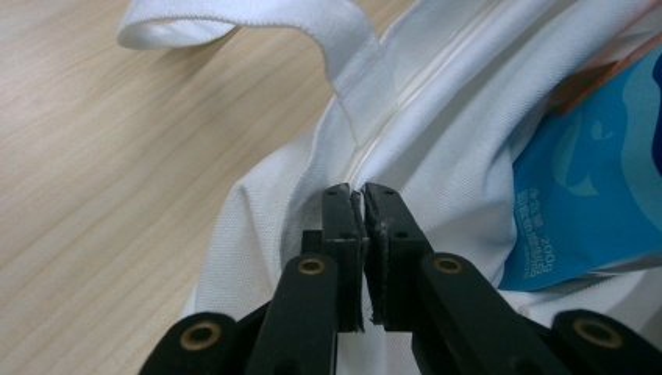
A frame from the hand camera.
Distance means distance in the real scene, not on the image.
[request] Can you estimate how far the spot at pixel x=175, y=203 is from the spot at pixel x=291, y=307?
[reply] 11.6cm
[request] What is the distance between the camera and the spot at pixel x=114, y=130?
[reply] 16.8cm
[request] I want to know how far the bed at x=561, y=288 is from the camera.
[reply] no bed visible
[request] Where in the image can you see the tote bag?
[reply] x=437, y=149
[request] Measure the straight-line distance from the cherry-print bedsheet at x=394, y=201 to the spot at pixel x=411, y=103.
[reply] not in the image
